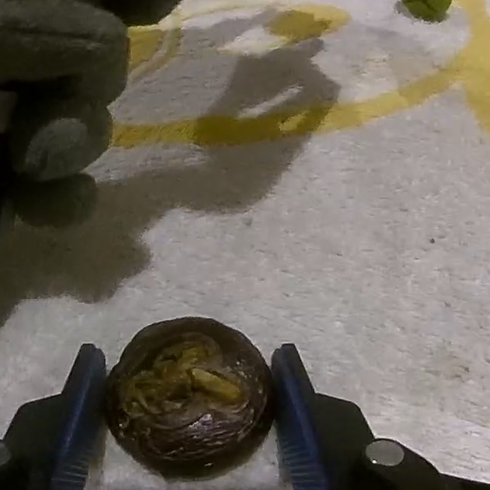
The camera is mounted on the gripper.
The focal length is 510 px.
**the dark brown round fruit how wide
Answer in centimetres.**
about 3.8 cm

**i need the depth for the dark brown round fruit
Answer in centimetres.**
about 10.8 cm

